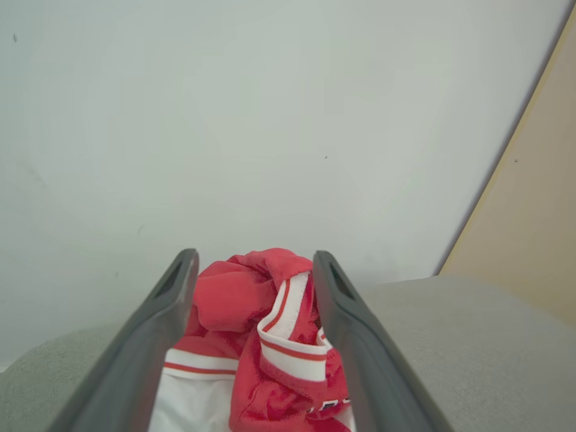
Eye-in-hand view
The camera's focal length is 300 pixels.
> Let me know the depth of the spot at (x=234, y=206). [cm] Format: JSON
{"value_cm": 58.3}
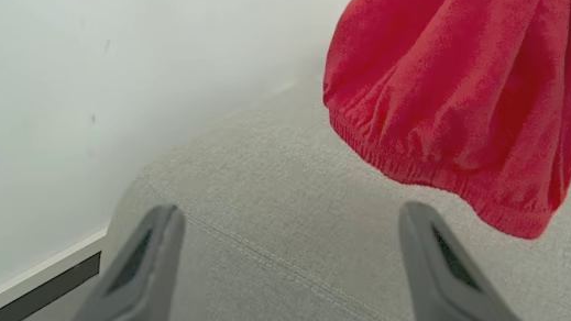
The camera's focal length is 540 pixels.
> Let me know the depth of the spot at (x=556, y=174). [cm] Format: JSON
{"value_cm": 27.8}
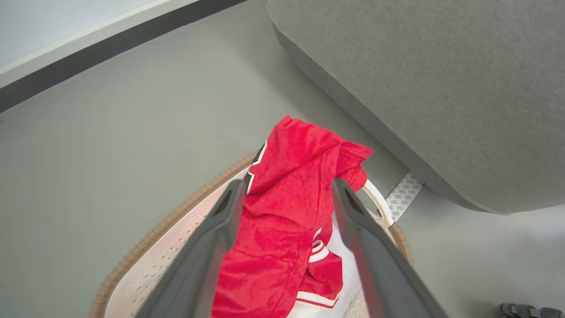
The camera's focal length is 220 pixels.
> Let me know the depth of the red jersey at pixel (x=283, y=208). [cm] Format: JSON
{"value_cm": 23.8}
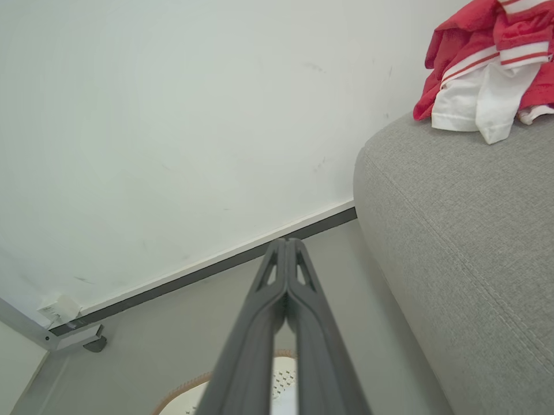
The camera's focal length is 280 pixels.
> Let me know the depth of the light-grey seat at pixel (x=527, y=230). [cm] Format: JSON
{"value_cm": 20.2}
